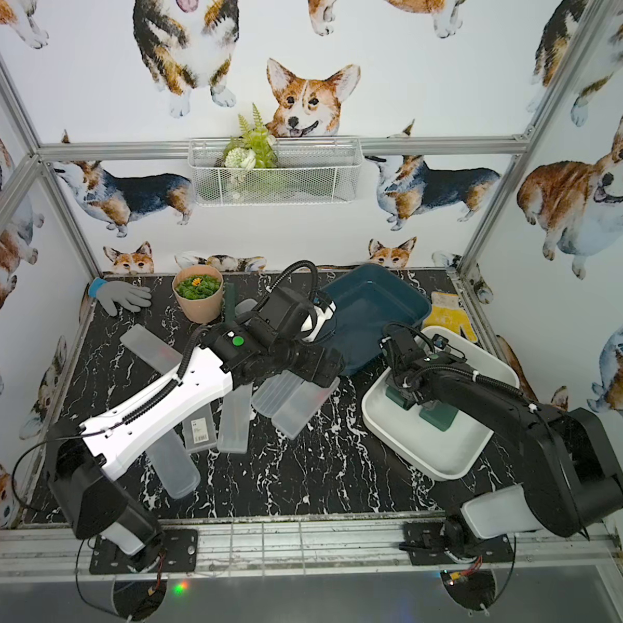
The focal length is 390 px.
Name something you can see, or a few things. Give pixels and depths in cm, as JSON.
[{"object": "dark green case", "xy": [231, 281], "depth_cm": 122.8}, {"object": "grey work glove", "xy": [112, 294], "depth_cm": 118.6}, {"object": "teal storage box", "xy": [387, 310], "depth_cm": 107.7}, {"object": "artificial fern with flower", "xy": [248, 159], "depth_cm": 83.1}, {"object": "clear case with pink item", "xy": [161, 356], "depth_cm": 102.5}, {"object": "pink pot with green plant", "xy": [199, 289], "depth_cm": 103.3}]
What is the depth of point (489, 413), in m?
0.539
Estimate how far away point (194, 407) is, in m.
0.493
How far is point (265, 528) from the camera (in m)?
0.786
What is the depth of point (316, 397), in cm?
95.1
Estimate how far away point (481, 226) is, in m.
1.142
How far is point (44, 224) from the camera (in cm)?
98.5
